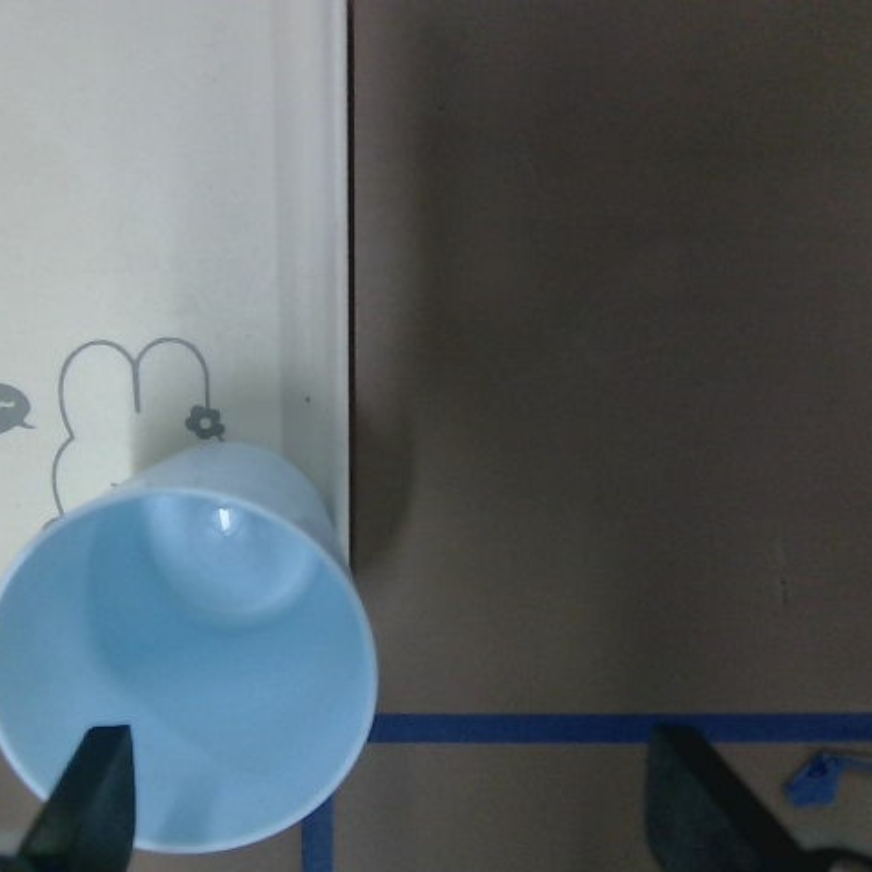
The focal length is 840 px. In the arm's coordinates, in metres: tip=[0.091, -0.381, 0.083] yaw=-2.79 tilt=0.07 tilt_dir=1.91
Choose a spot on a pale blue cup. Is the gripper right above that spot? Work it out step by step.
Pale blue cup: pixel (186, 609)
Where the gripper would land: (377, 576)
Gap right in the picture ≈ -0.055 m
Gap up in the picture ≈ -0.005 m
Picture right, in the arm's axes = (cos(yaw), sin(yaw)) = (cos(-2.79), sin(-2.79)) = (-0.939, -0.344)
Picture up, in the arm's axes = (-sin(yaw), cos(yaw)) = (0.344, -0.939)
Move = gap right * picture right + gap up * picture up = -0.055 * (-0.939, -0.344) + (-0.005) * (0.344, -0.939) = (0.050, 0.024) m
Goal = tip + move = (0.091, -0.381) + (0.050, 0.024) = (0.141, -0.357) m
Distance to move = sqrt(0.050^2 + 0.024^2) = 0.055 m
Lined up (within 0.02 m)? 0.055 >= 0.02, so no
